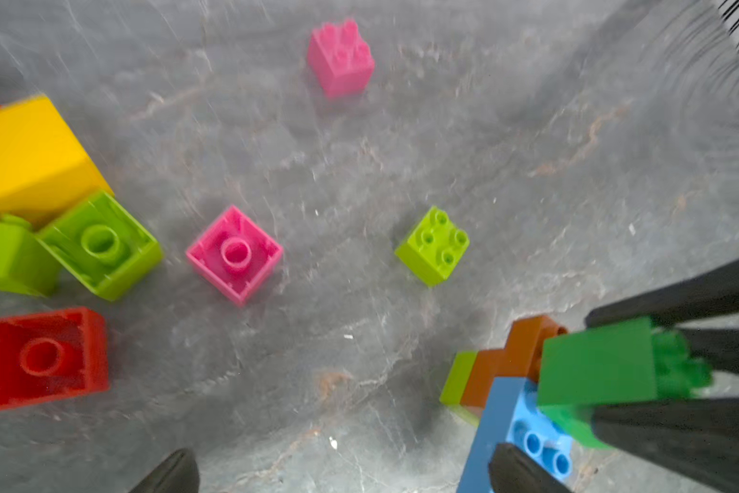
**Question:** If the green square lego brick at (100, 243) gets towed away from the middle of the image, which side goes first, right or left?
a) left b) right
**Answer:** a

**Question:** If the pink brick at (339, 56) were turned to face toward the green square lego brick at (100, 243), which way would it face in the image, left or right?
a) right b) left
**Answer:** b

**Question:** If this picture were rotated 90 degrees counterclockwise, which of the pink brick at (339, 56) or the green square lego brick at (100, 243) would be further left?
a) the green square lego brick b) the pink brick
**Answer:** b

